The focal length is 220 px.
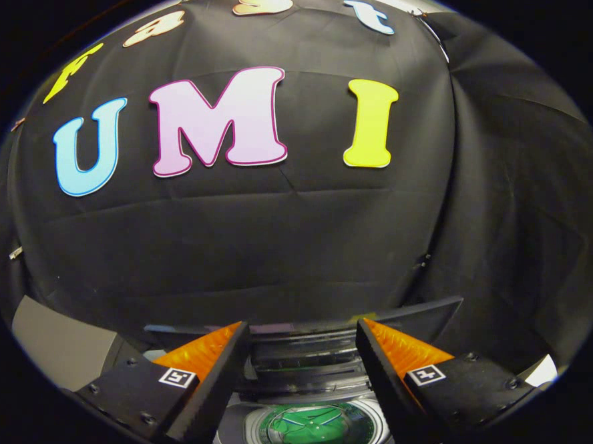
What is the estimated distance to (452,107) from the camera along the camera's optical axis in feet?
1.892

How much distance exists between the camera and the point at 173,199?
0.563m

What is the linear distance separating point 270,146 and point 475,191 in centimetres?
73.9

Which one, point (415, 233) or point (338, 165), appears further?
point (415, 233)

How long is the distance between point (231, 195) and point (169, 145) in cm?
25.3

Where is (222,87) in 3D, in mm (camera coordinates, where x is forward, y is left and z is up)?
(468, 208, 433)

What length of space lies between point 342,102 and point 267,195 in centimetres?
39.4

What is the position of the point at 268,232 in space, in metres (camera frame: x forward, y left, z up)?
(0.662, 0.085, -0.035)

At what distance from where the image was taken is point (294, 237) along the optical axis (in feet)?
2.248

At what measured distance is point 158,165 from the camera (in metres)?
0.515

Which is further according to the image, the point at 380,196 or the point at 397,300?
the point at 397,300

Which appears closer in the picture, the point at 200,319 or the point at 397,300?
the point at 200,319

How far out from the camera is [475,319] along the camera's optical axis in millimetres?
580

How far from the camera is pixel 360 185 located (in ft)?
2.167

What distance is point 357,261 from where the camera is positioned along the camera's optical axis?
2.533 feet

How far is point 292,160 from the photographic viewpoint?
0.595 meters

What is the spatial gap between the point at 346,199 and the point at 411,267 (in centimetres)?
49.7
